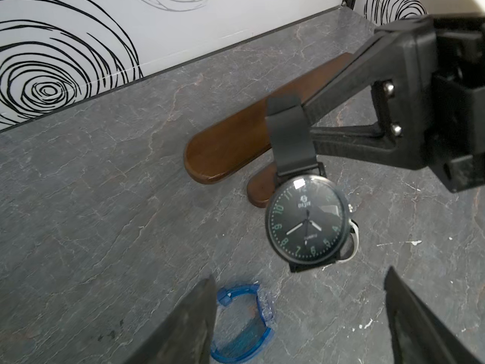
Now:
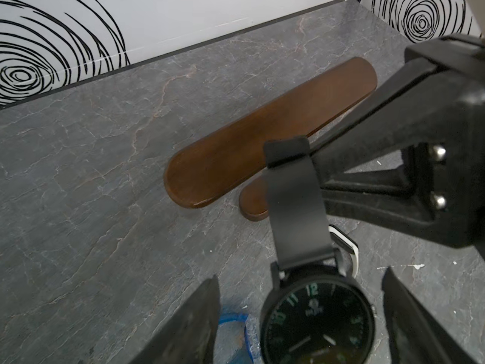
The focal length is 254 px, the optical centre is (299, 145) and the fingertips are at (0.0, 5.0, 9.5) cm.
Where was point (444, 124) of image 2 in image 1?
[388, 64]
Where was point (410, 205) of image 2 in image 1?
[379, 142]
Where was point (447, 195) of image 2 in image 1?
[401, 123]
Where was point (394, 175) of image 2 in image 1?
[371, 127]
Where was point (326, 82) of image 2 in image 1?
[319, 75]
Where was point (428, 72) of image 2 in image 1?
[381, 36]
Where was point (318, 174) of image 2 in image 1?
[307, 117]
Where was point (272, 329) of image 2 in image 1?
[274, 217]
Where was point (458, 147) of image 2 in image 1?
[401, 81]
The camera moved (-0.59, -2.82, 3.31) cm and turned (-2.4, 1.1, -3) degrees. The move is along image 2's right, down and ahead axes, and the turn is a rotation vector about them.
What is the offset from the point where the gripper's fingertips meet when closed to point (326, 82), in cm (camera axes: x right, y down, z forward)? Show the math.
Match in image 1: (319, 75)
Lens distortion: small
Without the rotation = (319, 75) rotated by (2.4, -1.1, 3) degrees = (318, 65)
Shift in y = 65 - 82 = -17 px
Pixels from centre = 65 - 145 = -80 px
Depth = (focal length * move down - pixels from centre * move ahead) / shift = (254 * (-2.82) - (-80) * 3.31) / (-17) = (-716.28 - (-264.8)) / (-17) = -451.48 / (-17) = 26.6 cm
Right of the camera: about 2.8 cm
Down from the camera: about -6.2 cm
Offset = (right, down, depth) - fingertips = (2.8, -6.2, 26.6) - (0.0, 5.0, 9.5) = (2.8, -11.2, 17.1) cm
Between the fingers? no
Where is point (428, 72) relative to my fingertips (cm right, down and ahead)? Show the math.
Match in image 1: (381, 36)
Lens distortion: small
Without the rotation = (381, 36) rotated by (2.4, -1.1, 3) degrees = (383, 28)
Shift in x = 383 - 428 = -45 px
Pixels from centre = 383 - 299 = 84 px
Depth = (focal length * move right - pixels from centre * move ahead) / shift = (254 * (-0.59) - 84 * 3.31) / (-45) = (-149.86 - 278.04) / (-45) = -427.9 / (-45) = 9.5 cm
Right of the camera = (x - centre x) * depth / focal length = (428 - 299) * 9.5 / 254 = 4.8 cm
Down from the camera = (y - centre y) * depth / focal length = (72 - 145) * 9.5 / 254 = -2.7 cm
Offset = (right, down, depth) - fingertips = (4.8, -2.7, 9.5) - (0.0, 5.0, 9.5) = (4.8, -7.7, 0.0) cm
Between the fingers? no
